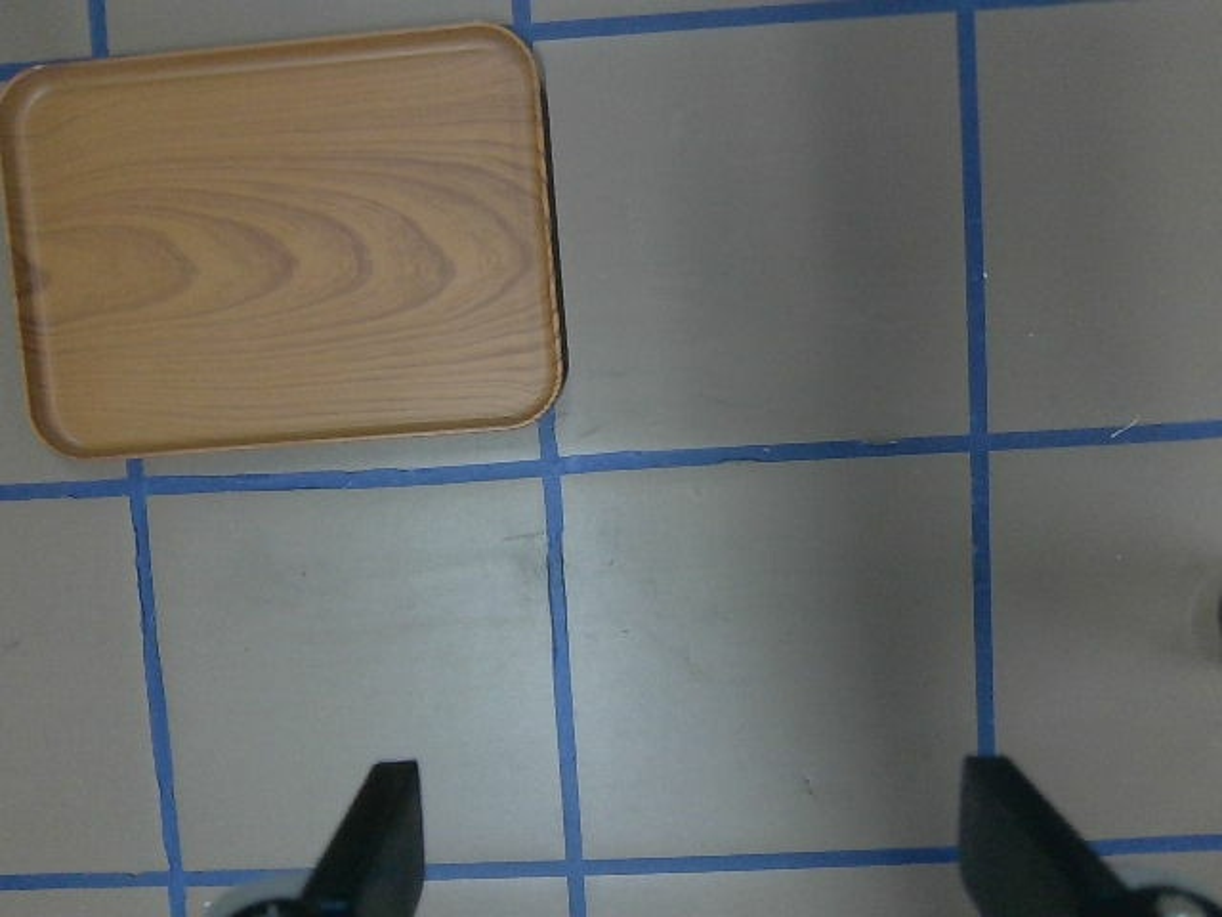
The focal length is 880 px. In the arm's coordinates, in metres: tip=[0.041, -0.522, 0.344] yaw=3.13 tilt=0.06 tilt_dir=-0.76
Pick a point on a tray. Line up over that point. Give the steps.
Tray: at (277, 243)
Spot straight below the gripper: (666, 523)
Gap right in the image ~ -0.219 m
Gap up in the image ~ 0.160 m
Image right, in the arm's axes = (cos(yaw), sin(yaw)) = (cos(3.13), sin(3.13)) = (-1.000, 0.012)
Image up, in the arm's axes = (-sin(yaw), cos(yaw)) = (-0.012, -1.000)
Move = gap right * image right + gap up * image up = -0.219 * (-1.000, 0.012) + 0.160 * (-0.012, -1.000) = (0.217, -0.163) m
New position = tip + move = (0.041, -0.522) + (0.217, -0.163) = (0.258, -0.685) m
Length of the move = sqrt(0.217**2 + (-0.163)**2) = 0.271 m
Already lined up (within 0.02 m)? 0.271 >= 0.02, so no
